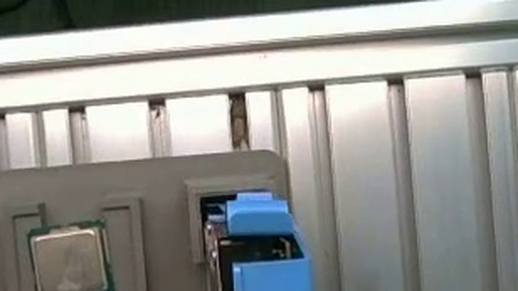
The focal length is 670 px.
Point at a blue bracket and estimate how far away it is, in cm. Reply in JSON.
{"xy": [274, 290], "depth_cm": 17.4}
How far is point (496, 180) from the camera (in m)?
0.337
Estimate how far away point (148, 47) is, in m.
0.332
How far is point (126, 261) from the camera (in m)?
0.316
